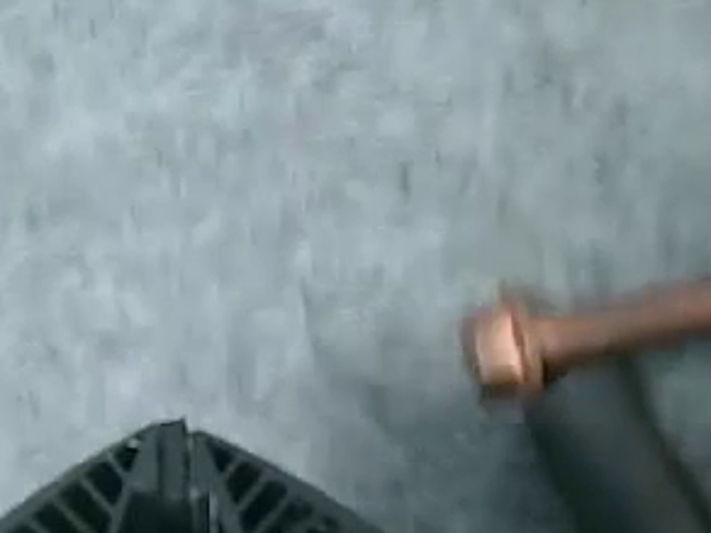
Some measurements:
the surface at <566, 191> camera depth	20cm
depth reading for the surface at <290, 507>	11cm
the surface at <680, 514> distance from viewpoint	16cm
camera depth of the surface at <305, 434>	19cm
the surface at <144, 149> camera range	22cm
depth to the surface at <127, 261>	21cm
